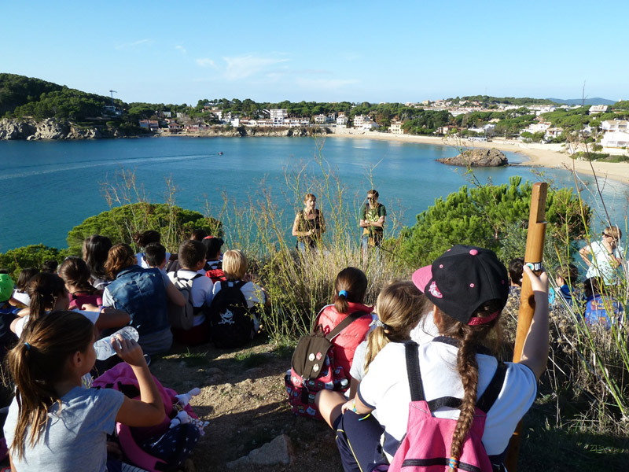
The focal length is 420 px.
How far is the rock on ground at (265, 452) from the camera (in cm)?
199.0
